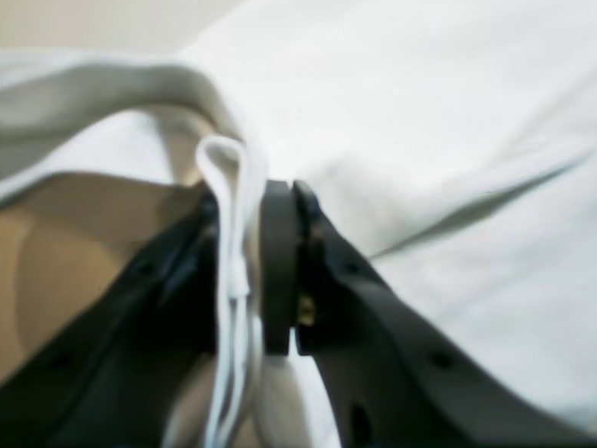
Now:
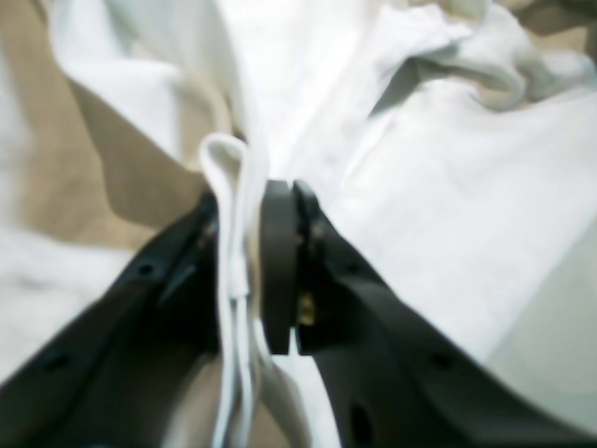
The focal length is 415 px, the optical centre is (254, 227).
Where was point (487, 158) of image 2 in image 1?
out of view
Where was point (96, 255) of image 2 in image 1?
[409, 121]
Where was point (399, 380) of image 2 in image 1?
on the gripper
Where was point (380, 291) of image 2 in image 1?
on the gripper
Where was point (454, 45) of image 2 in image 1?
out of view
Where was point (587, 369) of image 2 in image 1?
out of view
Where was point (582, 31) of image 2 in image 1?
out of view
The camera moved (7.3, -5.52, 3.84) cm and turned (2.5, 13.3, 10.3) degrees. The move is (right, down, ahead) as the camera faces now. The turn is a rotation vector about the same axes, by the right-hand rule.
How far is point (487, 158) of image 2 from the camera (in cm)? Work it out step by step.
Match in image 1: out of view, so can't triangulate
Estimated depth: about 15.7 cm
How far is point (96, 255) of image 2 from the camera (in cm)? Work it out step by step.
Match in image 1: (409, 121)
Lens distortion: small
With the camera's turn undone = (409, 121) rotated by (-2.5, -13.3, -10.3) degrees = (288, 129)
Shift in x = 288 - 96 = 192 px
Pixels from centre = 288 - 254 = 34 px
Depth = (focal length * move right - pixels from centre * move ahead) / shift = (415 * 7.3 - 34 * 3.84) / 192 = (3029.5 - 130.56) / 192 = 2898.94 / 192 = 15.1 cm
